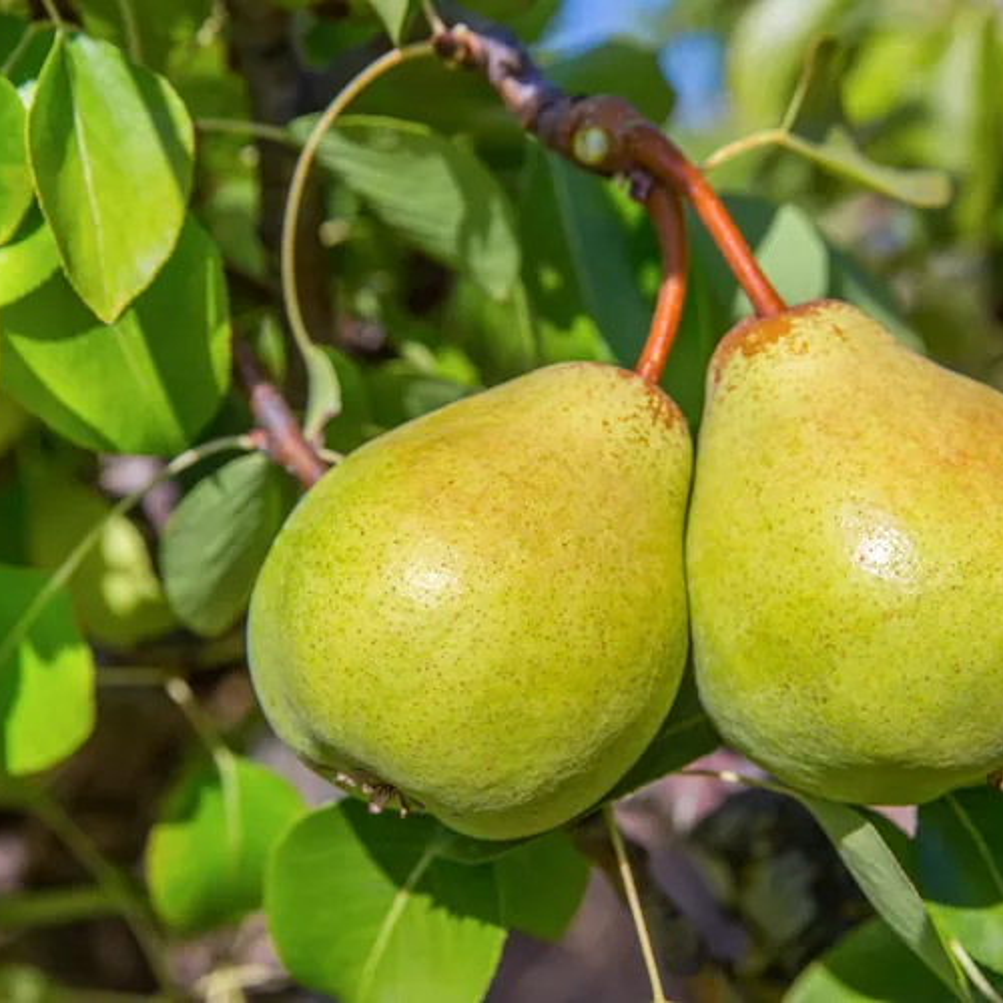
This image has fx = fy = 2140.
Question: Is it the pear near (887, 566) or the pear stem near (669, 283) that's farther from the camera?
Answer: the pear stem

Question: What's the actual width across the leaf near (109, 169)?
Answer: 2.6 centimetres

Question: What would you say the width of the thin stem near (303, 175) is?
Answer: 0.2 centimetres

Question: Give your best guess for how wide the pear stem near (669, 283) is.
Answer: 0.4 centimetres

